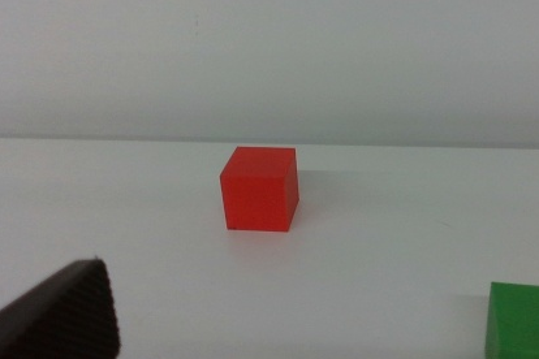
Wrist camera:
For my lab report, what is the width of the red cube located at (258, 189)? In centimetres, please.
Somewhere near 6.0cm.

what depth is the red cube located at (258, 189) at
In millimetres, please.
Roughly 441mm from the viewpoint.

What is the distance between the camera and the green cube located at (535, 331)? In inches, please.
11.1in, roughly.

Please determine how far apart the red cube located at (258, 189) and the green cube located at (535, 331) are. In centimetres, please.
Somewhere around 22.5cm.

